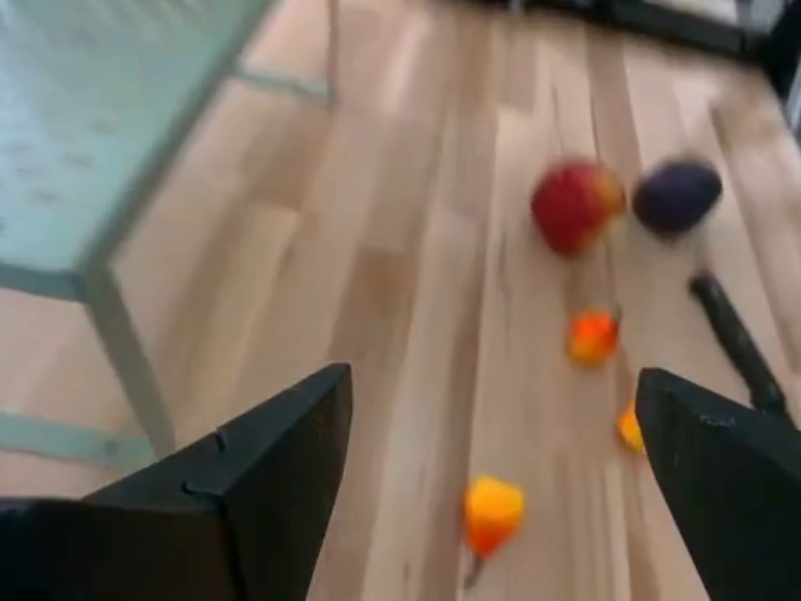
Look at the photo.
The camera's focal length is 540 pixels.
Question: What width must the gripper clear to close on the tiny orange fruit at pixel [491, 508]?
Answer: Probably around 2.8 centimetres.

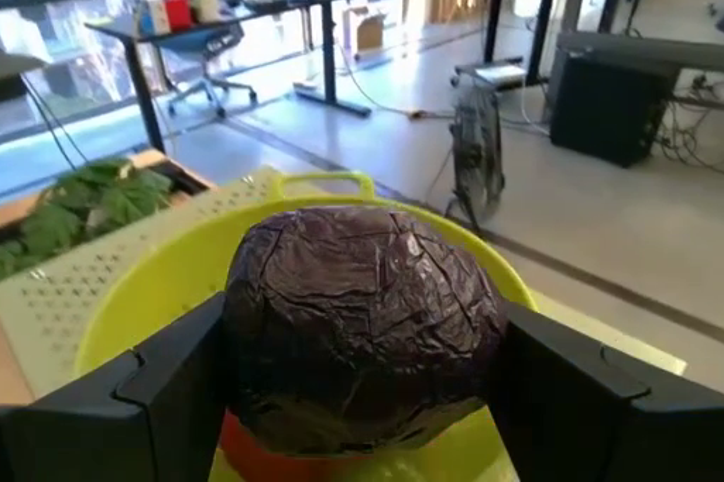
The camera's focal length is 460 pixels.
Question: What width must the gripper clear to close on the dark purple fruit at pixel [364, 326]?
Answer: Probably around 5.1 centimetres.

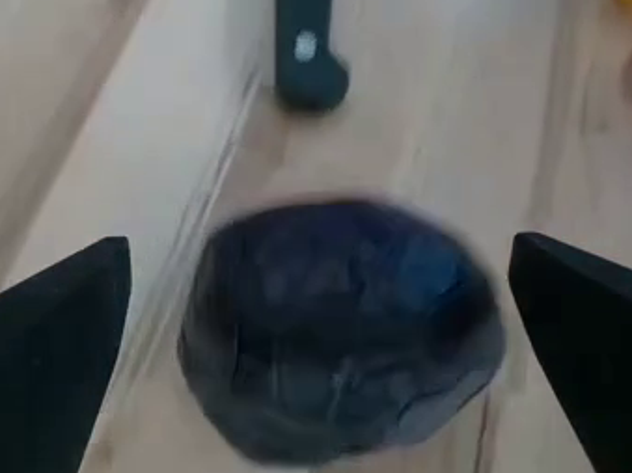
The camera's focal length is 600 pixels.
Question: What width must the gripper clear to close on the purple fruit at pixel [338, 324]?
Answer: Probably around 5.9 centimetres.

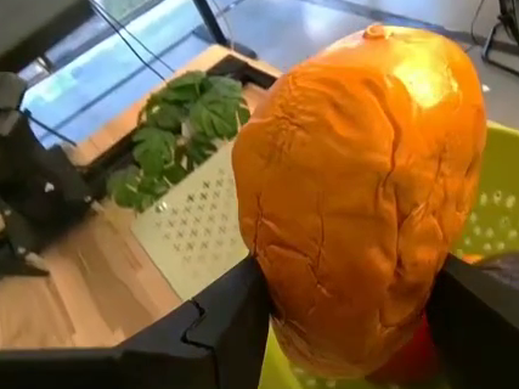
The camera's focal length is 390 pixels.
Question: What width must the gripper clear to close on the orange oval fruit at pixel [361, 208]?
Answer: Probably around 5.3 centimetres.

